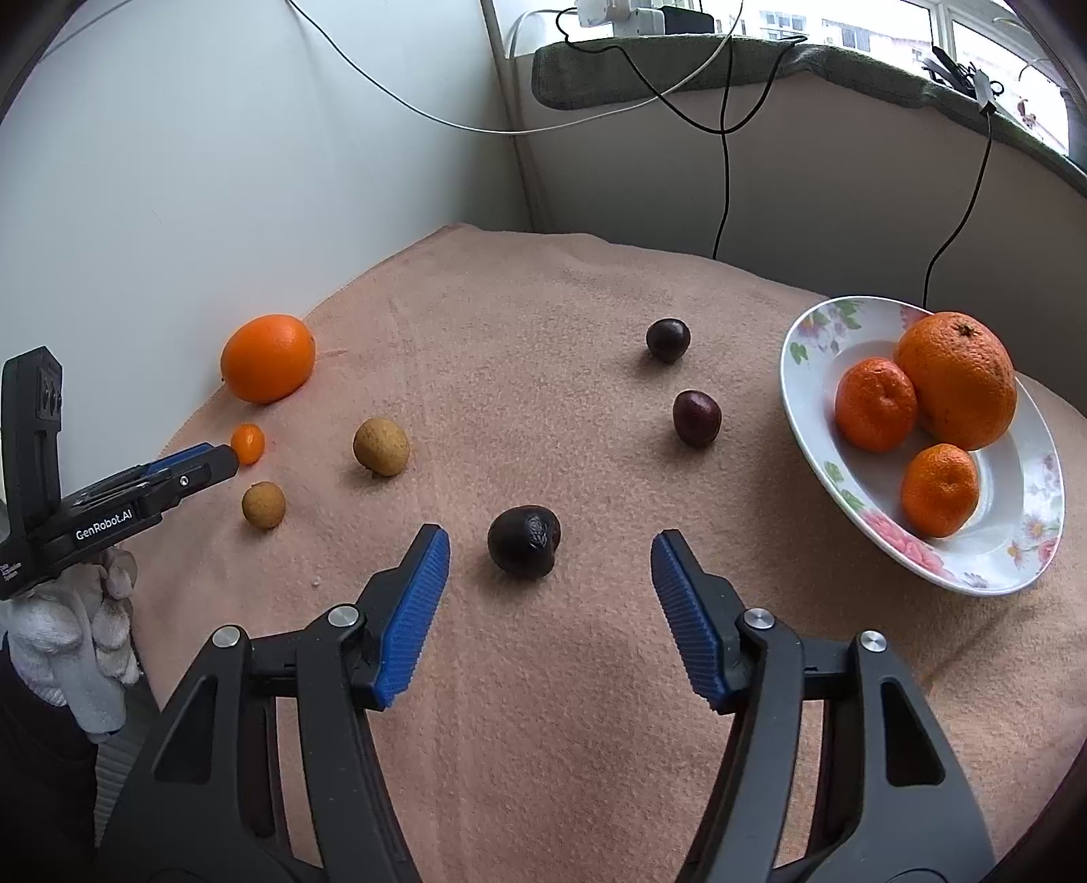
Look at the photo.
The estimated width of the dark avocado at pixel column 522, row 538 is 0.025 m.
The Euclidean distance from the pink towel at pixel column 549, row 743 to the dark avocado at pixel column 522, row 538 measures 0.072 m.
